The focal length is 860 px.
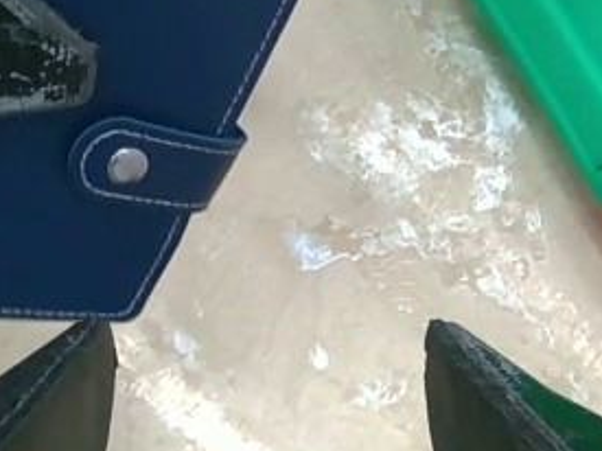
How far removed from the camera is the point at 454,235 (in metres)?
0.38

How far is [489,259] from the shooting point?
1.241 feet

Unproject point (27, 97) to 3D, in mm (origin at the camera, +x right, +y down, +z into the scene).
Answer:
(-55, -25, 170)

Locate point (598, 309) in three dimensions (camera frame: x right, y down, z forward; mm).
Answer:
(130, 37, 379)

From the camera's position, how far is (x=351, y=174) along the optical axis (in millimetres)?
377

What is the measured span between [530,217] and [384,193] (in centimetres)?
6.4

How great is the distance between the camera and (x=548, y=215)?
0.38 m

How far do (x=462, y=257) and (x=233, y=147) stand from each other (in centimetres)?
19.4

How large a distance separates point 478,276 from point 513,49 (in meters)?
0.10

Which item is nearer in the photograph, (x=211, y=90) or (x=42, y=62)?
(x=42, y=62)

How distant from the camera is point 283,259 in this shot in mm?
379

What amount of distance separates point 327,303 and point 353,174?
0.06 m

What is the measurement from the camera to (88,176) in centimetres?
19.1

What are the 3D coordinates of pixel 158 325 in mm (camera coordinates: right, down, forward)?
(-63, 44, 381)

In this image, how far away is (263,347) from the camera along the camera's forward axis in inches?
15.01

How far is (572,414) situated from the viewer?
100mm

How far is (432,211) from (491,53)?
7.2 centimetres

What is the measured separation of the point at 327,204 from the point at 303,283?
0.04 meters

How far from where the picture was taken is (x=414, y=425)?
382 millimetres
